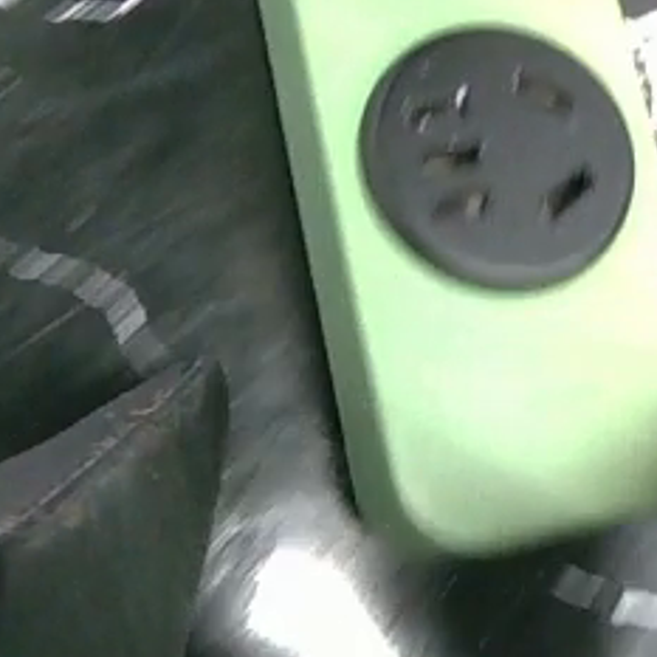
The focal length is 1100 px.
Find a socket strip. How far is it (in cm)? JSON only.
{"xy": [514, 421], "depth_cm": 13.9}
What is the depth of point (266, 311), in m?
0.162
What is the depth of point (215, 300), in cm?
16.1
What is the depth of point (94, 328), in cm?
15.5
